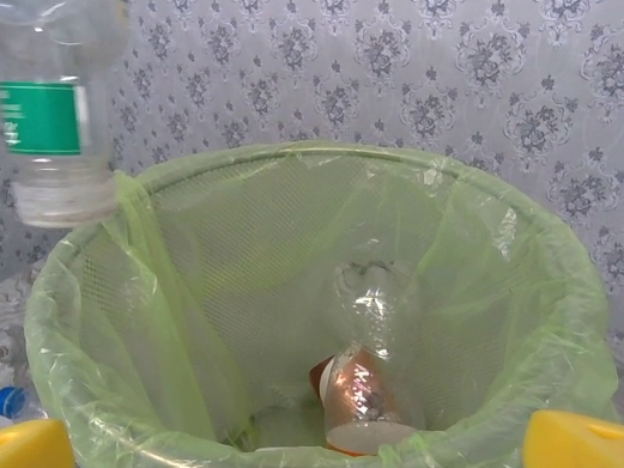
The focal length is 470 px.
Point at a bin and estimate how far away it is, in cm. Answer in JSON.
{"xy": [180, 318], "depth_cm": 32.6}
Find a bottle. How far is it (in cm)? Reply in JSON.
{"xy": [47, 31], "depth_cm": 16.7}
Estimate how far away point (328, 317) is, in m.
0.389
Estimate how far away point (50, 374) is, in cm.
17.6
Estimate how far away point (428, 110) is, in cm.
53.0
